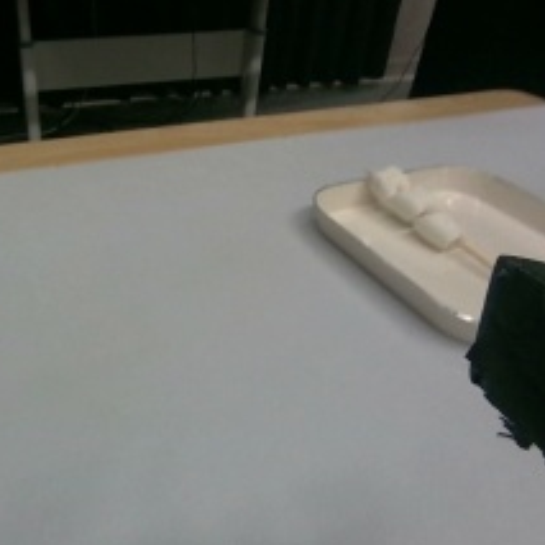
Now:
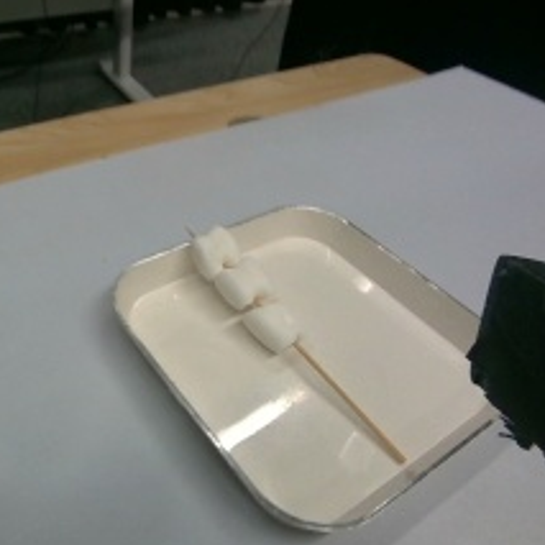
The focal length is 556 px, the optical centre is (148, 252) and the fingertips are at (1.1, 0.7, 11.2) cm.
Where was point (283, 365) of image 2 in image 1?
[448, 259]
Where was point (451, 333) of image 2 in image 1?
out of view
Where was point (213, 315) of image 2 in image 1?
[388, 227]
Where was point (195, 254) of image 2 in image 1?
[373, 184]
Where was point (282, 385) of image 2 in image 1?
[450, 268]
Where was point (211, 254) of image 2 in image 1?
[387, 181]
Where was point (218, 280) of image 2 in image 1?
[393, 200]
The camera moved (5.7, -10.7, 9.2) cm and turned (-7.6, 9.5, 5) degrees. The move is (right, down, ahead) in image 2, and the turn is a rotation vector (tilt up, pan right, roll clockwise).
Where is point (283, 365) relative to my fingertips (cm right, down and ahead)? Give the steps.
Same point in image 1: (448, 259)
Lens distortion: small
With the camera's turn undone = (448, 259) rotated by (7.6, -9.5, -5) degrees = (336, 166)
Disparity in y = 166 - 365 = -199 px
Pixels from centre = 166 - 252 = -86 px
Depth = (focal length · move down - pixels from centre · move ahead) / disparity = (556 · (-10.7) - (-86) · 9.2) / (-199) = (-5949.2 - (-791.2)) / (-199) = -5158 / (-199) = 25.9 cm
Right of the camera = (x - centre x) · depth / focal length = (283 - 148) · 25.9 / 556 = 6.3 cm
Down from the camera = (y - centre y) · depth / focal length = (365 - 252) · 25.9 / 556 = 5.3 cm
From the fingertips = (right, down, depth) - fingertips = (6.3, 5.3, 25.9) - (1.1, 0.7, 11.2) = (5.2, 4.6, 14.7) cm
Between the fingers? no
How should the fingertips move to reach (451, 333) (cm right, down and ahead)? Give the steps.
Same point in image 1: out of view, so can't triangulate
Depth ≈ 27.1 cm
Right of the camera = (x - centre x) · depth / focal length = (451 - 148) · 27.1 / 556 = 14.8 cm
Down from the camera = (y - centre y) · depth / focal length = (333 - 252) · 27.1 / 556 = 3.9 cm
From the fingertips = (right, down, depth) - fingertips = (14.8, 3.9, 27.1) - (1.1, 0.7, 11.2) = (13.7, 3.2, 15.9) cm
Between the fingers? no
